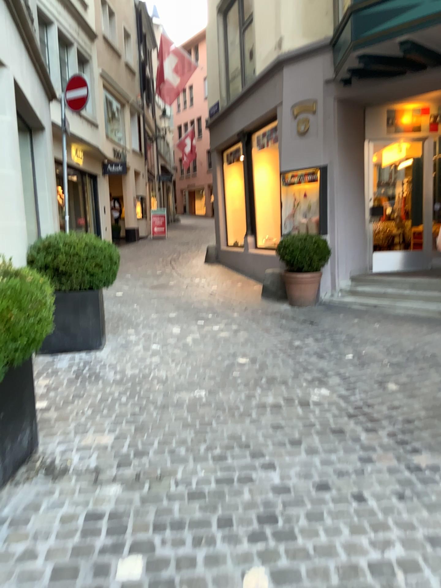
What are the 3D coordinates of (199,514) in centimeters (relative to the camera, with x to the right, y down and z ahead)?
(-8, 98, 209)

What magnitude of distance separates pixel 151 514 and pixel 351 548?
2.73 ft

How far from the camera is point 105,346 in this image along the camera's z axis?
187 inches

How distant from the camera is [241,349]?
15.1 ft

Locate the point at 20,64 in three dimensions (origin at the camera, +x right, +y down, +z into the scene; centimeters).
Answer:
(-199, -223, 485)

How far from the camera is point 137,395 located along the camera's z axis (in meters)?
3.48

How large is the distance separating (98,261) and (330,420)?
2.70 m

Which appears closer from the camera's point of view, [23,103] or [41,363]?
[41,363]

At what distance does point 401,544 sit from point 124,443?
4.97ft

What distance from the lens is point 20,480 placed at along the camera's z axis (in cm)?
238

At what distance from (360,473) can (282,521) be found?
0.59 meters

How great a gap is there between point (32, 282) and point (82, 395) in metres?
1.33

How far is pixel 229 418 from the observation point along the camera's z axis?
10.1 ft

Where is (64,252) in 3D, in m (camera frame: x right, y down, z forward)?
(-1.47, -0.33, 4.58)

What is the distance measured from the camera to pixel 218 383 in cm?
370

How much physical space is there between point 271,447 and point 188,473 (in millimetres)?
517

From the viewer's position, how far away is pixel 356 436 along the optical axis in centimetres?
283

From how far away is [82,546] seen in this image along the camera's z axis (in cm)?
188

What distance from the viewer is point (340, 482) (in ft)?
7.70
